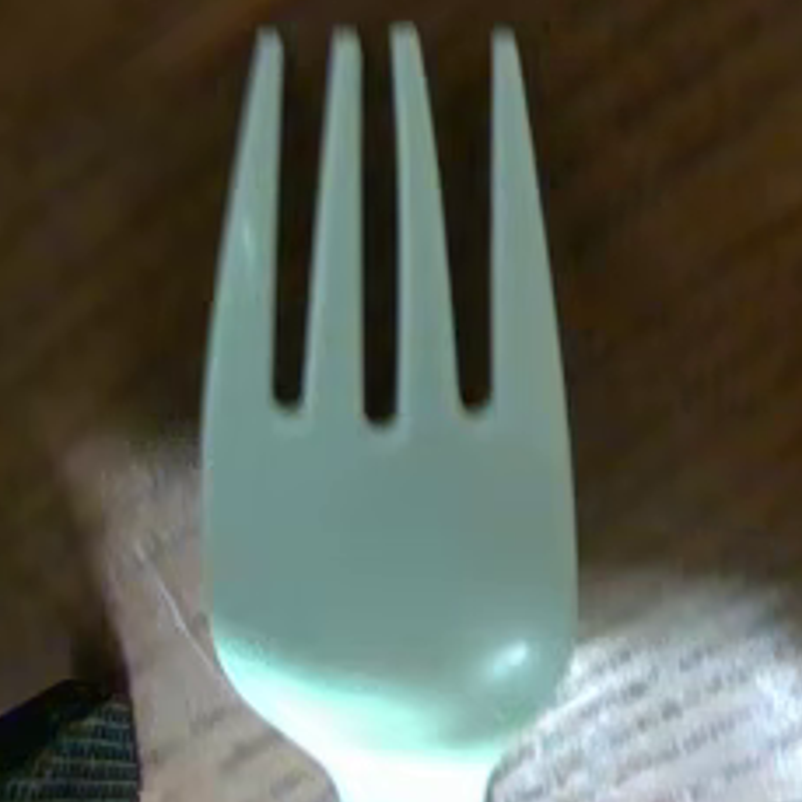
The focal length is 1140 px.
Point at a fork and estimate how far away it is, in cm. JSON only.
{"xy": [390, 527], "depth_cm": 7.9}
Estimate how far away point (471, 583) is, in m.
0.080
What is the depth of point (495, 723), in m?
0.084
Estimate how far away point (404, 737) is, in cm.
8.3
